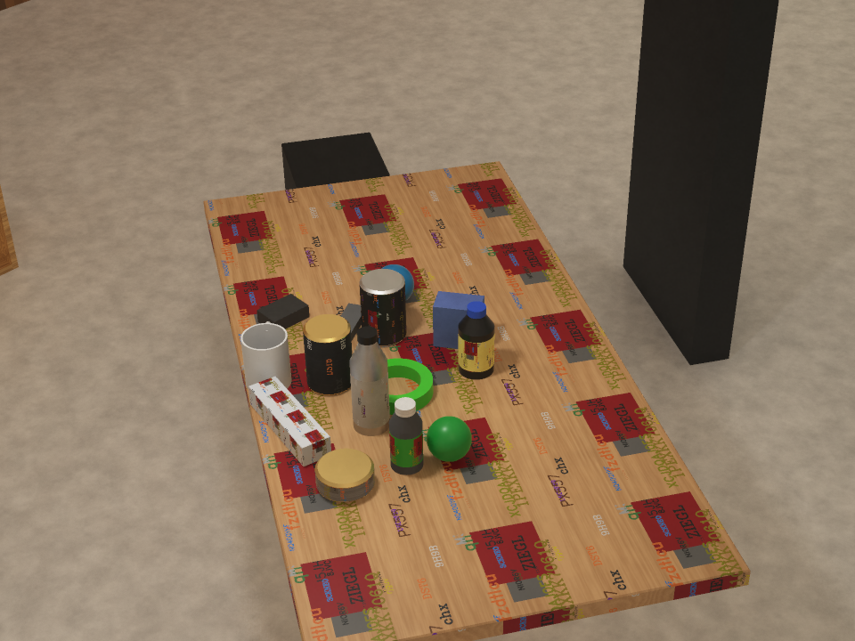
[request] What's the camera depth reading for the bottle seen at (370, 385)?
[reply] Roughly 200 centimeters.
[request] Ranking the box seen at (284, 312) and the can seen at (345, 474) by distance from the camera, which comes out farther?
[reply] Looks like the box.
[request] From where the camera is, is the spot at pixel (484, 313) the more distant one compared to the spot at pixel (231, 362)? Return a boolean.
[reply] False
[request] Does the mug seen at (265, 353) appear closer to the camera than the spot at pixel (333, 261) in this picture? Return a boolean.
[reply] True
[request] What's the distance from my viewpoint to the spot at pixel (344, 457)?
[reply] Close to 197 centimeters.
